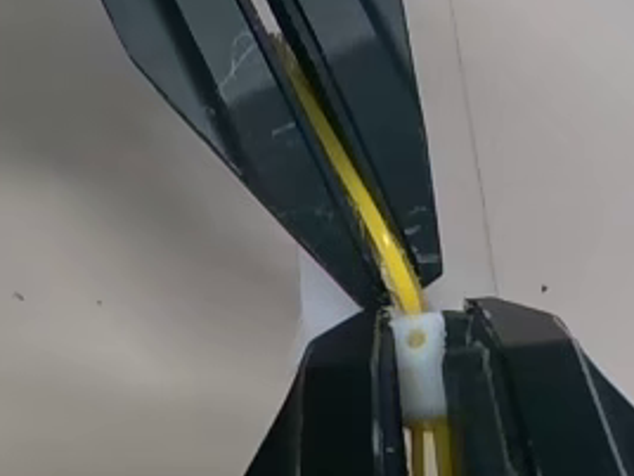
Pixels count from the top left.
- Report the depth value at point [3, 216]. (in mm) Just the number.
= 222
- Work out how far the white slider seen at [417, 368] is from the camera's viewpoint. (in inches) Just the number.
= 3.4
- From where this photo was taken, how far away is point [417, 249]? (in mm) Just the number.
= 111
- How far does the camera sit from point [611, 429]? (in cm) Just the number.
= 6.9
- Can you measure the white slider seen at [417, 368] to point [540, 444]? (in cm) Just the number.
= 2.0
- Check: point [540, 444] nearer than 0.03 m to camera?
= no
